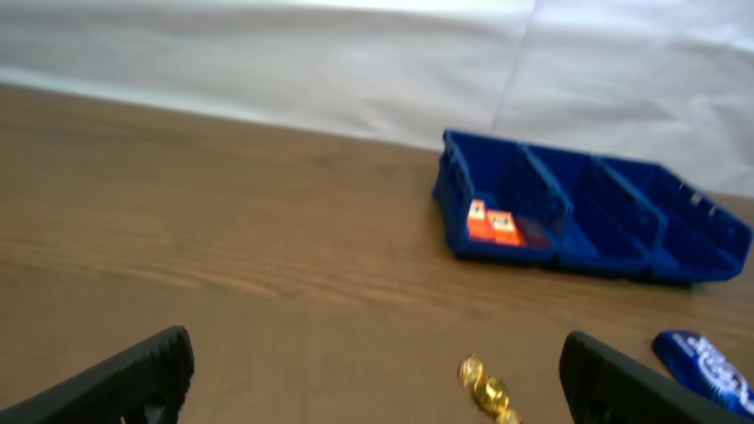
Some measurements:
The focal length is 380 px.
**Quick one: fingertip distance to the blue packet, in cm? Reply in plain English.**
The gap is 33.0 cm.

